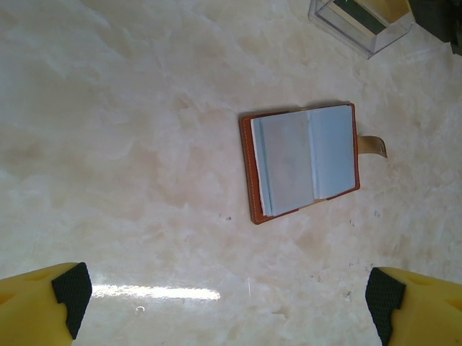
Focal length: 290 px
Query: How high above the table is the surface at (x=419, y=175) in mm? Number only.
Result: 0
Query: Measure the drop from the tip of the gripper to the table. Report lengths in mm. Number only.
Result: 145
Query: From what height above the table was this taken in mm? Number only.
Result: 223
